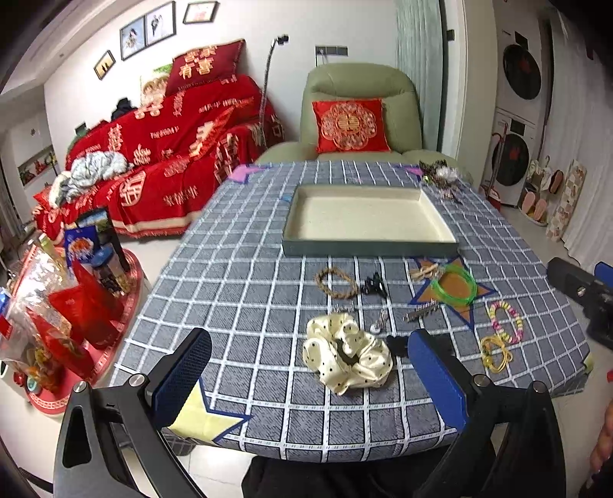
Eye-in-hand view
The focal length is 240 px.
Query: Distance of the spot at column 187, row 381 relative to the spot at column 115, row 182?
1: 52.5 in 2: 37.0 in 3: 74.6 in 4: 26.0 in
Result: 3
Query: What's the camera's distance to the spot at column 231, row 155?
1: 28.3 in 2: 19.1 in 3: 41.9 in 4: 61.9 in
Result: 3
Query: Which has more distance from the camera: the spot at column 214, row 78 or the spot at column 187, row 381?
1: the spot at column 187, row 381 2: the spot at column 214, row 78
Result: 2
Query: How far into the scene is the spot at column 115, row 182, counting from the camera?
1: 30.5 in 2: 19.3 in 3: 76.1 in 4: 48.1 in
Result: 4
